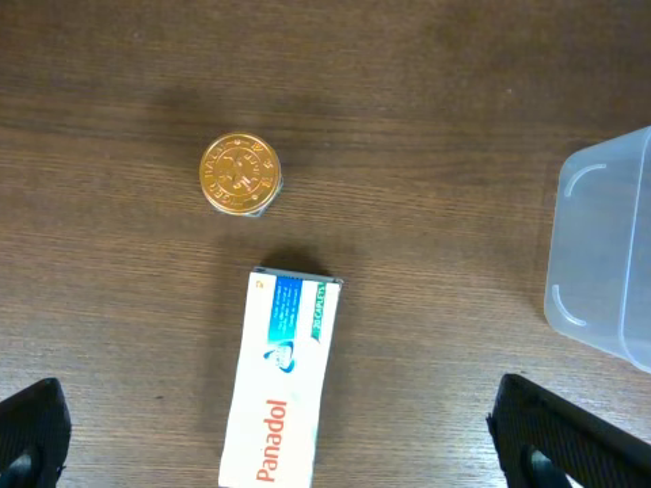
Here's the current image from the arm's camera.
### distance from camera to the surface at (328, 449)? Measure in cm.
~26.8 centimeters

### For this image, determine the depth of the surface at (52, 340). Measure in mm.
~247 millimeters

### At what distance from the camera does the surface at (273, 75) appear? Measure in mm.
~263 millimeters

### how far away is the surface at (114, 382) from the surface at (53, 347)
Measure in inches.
~1.7 inches

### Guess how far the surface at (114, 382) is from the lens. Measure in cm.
~25.2 centimeters

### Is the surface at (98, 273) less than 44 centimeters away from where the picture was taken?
yes

